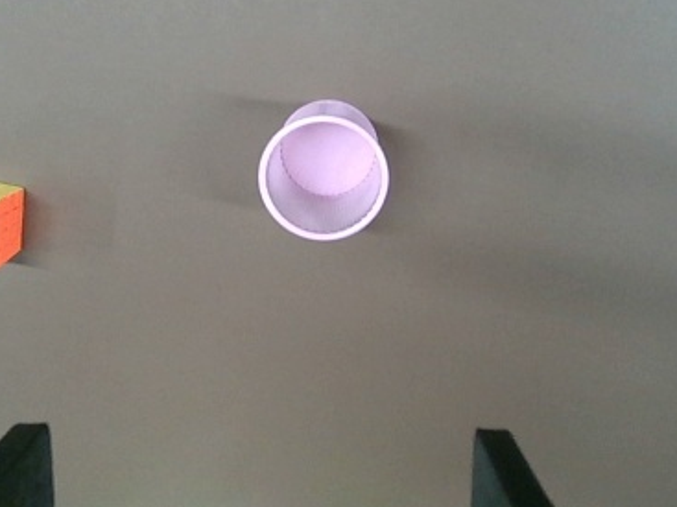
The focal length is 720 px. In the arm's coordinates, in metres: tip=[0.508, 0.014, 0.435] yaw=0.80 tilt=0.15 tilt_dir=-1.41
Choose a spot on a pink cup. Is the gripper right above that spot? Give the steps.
Pink cup: at (323, 172)
Going straight down, the gripper lands at: (342, 168)
Offset right in the picture ≈ -0.015 m
Offset up in the picture ≈ -0.003 m
Picture right, in the arm's axes = (cos(yaw), sin(yaw)) = (cos(0.80), sin(0.80)) = (0.697, 0.717)
Picture up, in the arm's axes = (-sin(yaw), cos(yaw)) = (-0.717, 0.697)
Move = offset right × picture right + offset up × picture up = -0.015 × (0.697, 0.717) + (-0.003) × (-0.717, 0.697) = (-0.008, -0.013) m
Goal = tip + move = (0.508, 0.014) + (-0.008, -0.013) = (0.500, 0.001) m
Distance to move = √((-0.008)² + (-0.013)²) = 0.015 m
Lined up (within 0.02 m)? 0.015 < 0.02, so yes
